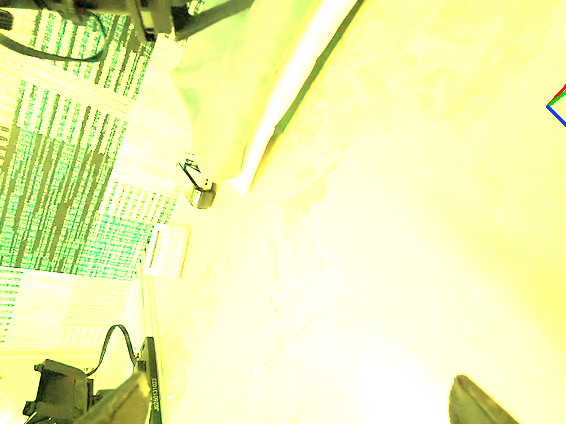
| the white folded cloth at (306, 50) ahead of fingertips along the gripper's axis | 8.2 inches. |
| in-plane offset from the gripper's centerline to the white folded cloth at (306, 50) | 0.4 inches to the right, then 3.3 inches up. |
